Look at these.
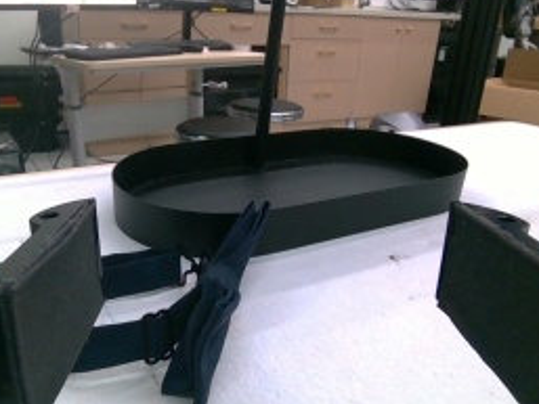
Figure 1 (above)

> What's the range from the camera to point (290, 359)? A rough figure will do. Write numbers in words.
twenty centimetres
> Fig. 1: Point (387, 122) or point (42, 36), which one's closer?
point (42, 36)
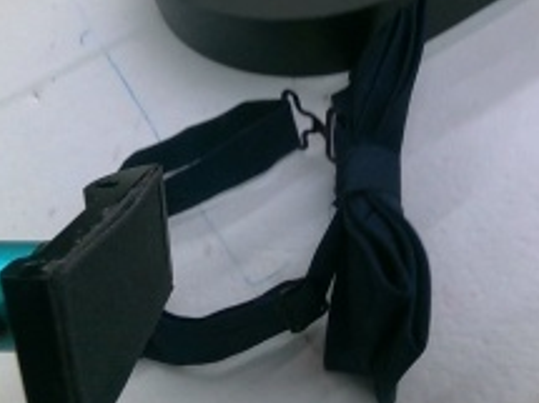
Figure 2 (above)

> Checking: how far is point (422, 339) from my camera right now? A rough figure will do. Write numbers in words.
twelve centimetres
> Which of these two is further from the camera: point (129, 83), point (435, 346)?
point (129, 83)
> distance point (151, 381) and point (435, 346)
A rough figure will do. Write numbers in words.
eight centimetres
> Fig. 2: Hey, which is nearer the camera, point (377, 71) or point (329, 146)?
point (377, 71)
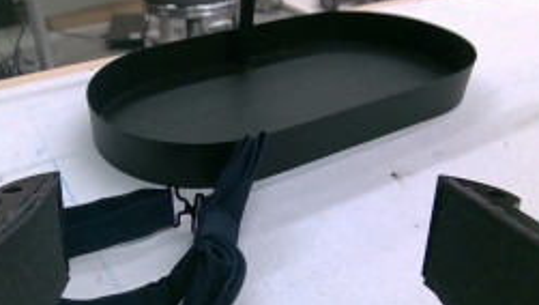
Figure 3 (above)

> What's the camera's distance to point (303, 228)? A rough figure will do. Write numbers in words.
twenty-four centimetres
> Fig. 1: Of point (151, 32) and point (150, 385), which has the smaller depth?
point (150, 385)
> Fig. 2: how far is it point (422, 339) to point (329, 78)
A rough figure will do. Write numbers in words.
twelve centimetres
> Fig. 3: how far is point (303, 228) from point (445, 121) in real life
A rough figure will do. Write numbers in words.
sixteen centimetres
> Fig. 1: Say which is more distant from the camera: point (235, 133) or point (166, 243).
point (235, 133)
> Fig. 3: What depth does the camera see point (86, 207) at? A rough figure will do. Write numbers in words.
twenty-two centimetres
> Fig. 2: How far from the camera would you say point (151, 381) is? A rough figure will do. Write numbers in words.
sixteen centimetres
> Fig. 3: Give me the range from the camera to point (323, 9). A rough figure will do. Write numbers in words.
two hundred eighty-one centimetres
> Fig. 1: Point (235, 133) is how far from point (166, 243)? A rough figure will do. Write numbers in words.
one hundred twenty-five centimetres
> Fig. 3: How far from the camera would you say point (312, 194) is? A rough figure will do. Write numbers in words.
twenty-six centimetres
